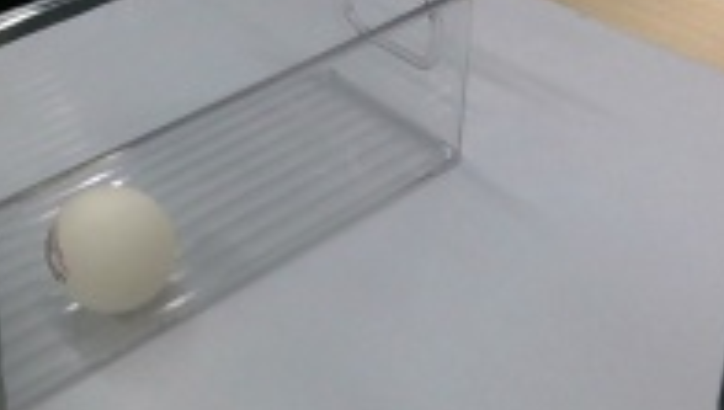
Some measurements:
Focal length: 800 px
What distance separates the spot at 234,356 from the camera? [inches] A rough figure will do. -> 10
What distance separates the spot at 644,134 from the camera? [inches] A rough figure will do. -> 13
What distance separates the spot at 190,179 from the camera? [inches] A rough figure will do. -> 9
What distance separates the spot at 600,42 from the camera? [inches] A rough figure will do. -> 15
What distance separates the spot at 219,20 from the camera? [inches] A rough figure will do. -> 13
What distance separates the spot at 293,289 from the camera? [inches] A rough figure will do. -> 10
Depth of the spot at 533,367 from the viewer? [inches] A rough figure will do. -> 9
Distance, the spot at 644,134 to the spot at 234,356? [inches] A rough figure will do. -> 7
